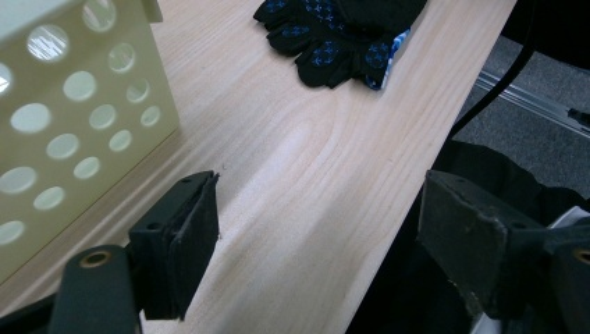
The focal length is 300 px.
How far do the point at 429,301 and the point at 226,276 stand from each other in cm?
16.3

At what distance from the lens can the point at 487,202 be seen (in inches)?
2.91

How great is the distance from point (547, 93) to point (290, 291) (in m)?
1.450

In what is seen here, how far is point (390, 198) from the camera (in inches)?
5.46

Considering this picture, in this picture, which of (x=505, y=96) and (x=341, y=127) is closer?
(x=341, y=127)

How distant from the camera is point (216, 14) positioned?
187 millimetres

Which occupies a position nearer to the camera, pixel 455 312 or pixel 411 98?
pixel 411 98

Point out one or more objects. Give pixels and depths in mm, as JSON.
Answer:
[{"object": "black dotted glove", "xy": [334, 35], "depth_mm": 178}, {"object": "cream perforated basket", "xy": [68, 105], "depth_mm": 88}]

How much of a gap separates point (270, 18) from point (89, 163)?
0.417 ft

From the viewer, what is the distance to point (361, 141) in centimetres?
15.2

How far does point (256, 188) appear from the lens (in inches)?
5.30

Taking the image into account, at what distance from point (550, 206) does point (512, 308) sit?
24.6cm

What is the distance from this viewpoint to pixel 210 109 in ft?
0.501

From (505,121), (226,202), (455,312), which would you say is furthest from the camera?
(505,121)

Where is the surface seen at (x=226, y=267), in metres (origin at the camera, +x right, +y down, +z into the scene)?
(-0.027, 0.039, 0.118)

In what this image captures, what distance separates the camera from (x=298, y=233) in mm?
127

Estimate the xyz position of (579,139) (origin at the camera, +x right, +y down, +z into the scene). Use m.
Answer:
(0.996, -0.096, 1.050)

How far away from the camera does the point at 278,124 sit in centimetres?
15.2
